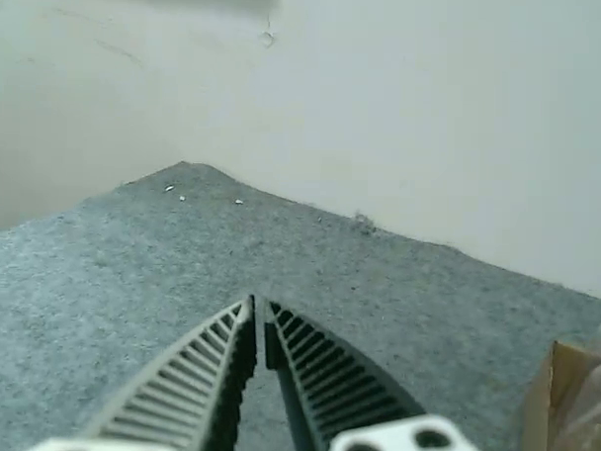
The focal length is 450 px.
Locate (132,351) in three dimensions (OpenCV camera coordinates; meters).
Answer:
(-0.122, 0.092, 0.325)

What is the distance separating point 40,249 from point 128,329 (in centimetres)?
14.2

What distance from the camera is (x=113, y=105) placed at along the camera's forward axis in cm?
69.8

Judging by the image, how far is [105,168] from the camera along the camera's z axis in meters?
0.77

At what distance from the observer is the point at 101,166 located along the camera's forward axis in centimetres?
77.5

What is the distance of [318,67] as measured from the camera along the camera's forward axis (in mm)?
507

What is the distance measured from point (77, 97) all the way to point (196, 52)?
10.52 inches

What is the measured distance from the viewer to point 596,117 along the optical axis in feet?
1.32

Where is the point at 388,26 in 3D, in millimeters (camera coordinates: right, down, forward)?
(90, -202, 459)

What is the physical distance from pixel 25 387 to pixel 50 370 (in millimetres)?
18

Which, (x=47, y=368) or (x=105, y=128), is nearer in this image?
(x=47, y=368)

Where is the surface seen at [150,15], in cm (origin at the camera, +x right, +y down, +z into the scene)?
(-19.8, -27.7, 59.9)

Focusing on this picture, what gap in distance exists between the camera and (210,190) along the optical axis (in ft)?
1.78

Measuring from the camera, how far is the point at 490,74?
43.0cm

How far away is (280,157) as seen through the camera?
583 mm

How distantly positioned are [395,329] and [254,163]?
31.7 centimetres

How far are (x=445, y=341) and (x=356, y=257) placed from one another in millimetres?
126

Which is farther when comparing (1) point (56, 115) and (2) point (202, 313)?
(1) point (56, 115)

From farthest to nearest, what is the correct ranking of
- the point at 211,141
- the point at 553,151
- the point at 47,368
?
the point at 211,141
the point at 553,151
the point at 47,368

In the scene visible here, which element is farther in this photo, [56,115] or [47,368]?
[56,115]

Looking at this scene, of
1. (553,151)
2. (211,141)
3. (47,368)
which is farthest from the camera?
(211,141)

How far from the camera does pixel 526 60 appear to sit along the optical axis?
16.29 inches

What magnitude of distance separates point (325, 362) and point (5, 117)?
0.96 m
